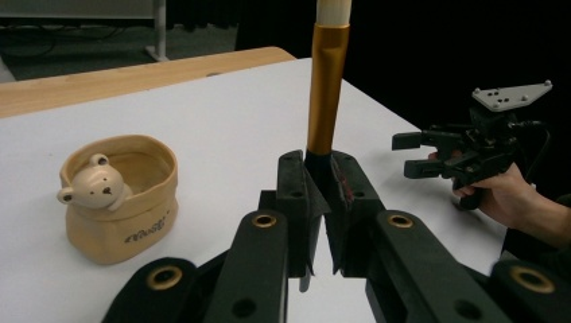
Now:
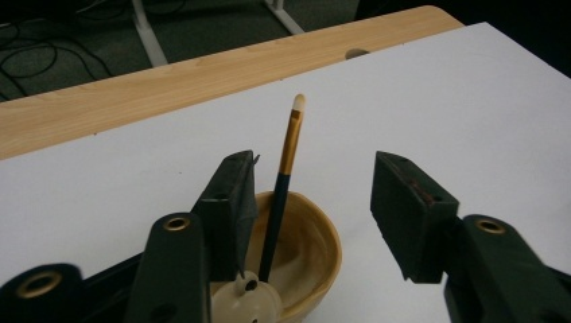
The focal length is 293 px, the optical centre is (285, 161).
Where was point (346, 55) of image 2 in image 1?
[207, 75]
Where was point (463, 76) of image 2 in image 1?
[294, 89]
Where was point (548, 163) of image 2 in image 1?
[347, 139]
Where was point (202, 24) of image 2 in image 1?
[76, 69]
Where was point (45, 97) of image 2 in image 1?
out of view
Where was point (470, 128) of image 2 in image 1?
[297, 120]
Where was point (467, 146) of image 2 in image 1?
[295, 130]
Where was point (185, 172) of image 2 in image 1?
[55, 156]
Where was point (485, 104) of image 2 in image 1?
[308, 106]
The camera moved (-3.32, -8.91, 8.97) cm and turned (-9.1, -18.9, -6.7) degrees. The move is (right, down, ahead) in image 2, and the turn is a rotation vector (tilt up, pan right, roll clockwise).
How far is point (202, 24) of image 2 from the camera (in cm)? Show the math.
Match in image 1: (76, 69)
Lens distortion: small
Corrected for the turn = (76, 69) rotated by (9.1, 18.9, 6.7) degrees = (202, 16)
Shift in y = 16 - 24 = -8 px, too small to triangulate
Depth ≈ 153.5 cm
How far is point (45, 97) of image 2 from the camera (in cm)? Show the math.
Match in image 1: out of view, so can't triangulate
Depth ≈ 31.4 cm
